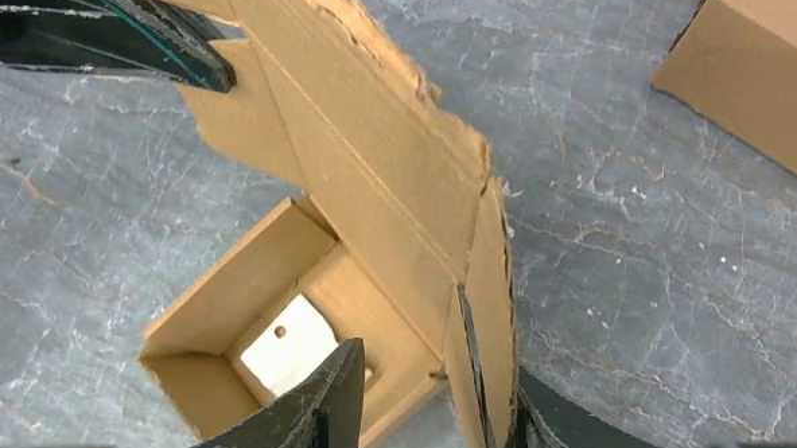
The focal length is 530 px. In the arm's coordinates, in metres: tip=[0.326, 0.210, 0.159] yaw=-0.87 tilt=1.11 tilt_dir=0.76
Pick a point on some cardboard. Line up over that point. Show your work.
Cardboard: pixel (764, 62)
Spot straight below the gripper: (456, 376)
Error right in the picture ≈ 0.156 m
Error up in the picture ≈ 0.145 m
Picture right, in the arm's axes = (cos(yaw), sin(yaw)) = (cos(-0.87), sin(-0.87)) = (0.645, -0.764)
Picture up, in the arm's axes = (-sin(yaw), cos(yaw)) = (0.764, 0.645)
Move = error right × picture right + error up × picture up = 0.156 × (0.645, -0.764) + 0.145 × (0.764, 0.645) = (0.211, -0.026) m
Goal = tip + move = (0.326, 0.210) + (0.211, -0.026) = (0.537, 0.184) m
Distance to move = √(0.211² + (-0.026)²) = 0.213 m
Lined up before the move (within 0.02 m)? 0.213 ≥ 0.02, so no
